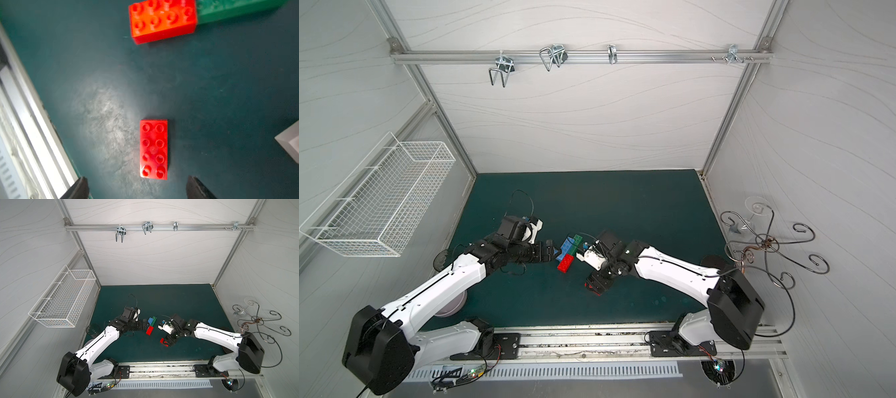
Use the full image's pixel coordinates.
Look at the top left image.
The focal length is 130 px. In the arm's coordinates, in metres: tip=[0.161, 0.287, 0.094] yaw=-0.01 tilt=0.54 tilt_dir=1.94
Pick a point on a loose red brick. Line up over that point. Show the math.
Loose red brick: pixel (154, 149)
Spot straight below the gripper: (147, 158)
Error right in the picture ≈ 0.007 m
Error up in the picture ≈ 0.009 m
Picture right, in the arm's axes = (cos(yaw), sin(yaw)) = (cos(-0.01), sin(-0.01)) = (1.000, -0.010)
Picture up, in the arm's axes = (-sin(yaw), cos(yaw)) = (0.010, 1.000)
Move = error right × picture right + error up × picture up = 0.007 × (1.000, -0.010) + 0.009 × (0.010, 1.000) = (0.007, 0.009) m
New position = tip + move = (0.161, 0.287) + (0.007, 0.009) = (0.168, 0.296) m
Distance to move = √(0.007² + 0.009²) = 0.011 m
Lined up before moving (within 0.02 m)? 0.011 < 0.02, so yes
